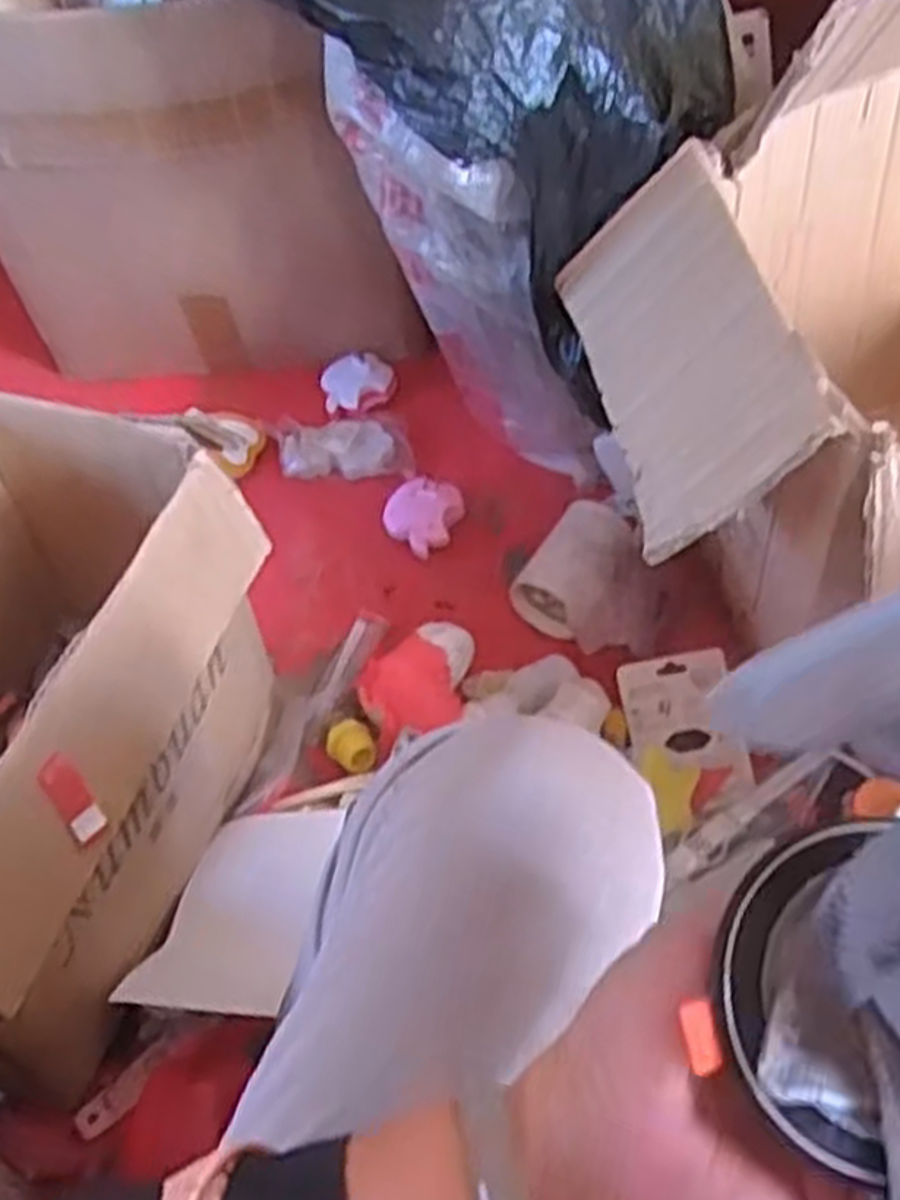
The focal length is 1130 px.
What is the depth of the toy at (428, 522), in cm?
107.5
